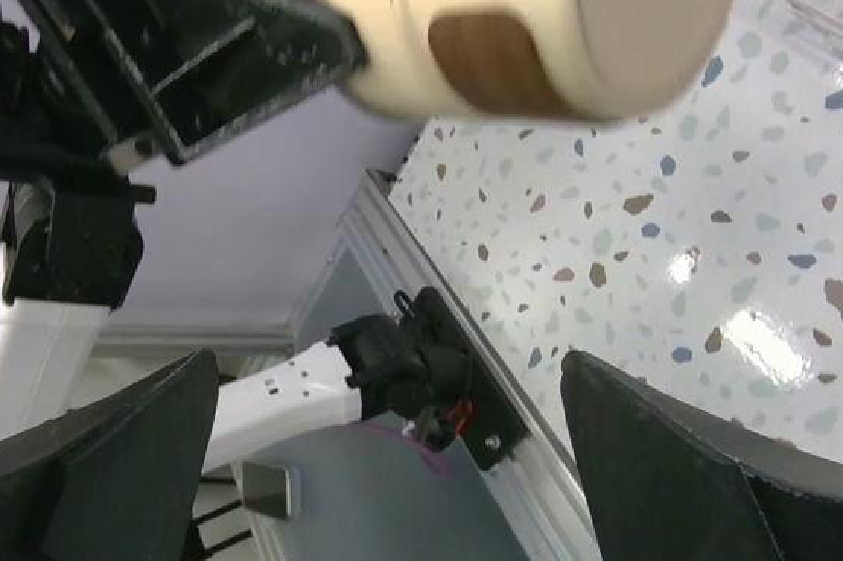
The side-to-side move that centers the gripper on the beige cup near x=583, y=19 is 1.4 inches right.
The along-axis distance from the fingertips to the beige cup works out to 0.9 inches.
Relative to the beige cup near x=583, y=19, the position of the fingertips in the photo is lower.
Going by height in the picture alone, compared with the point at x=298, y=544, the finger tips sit higher.
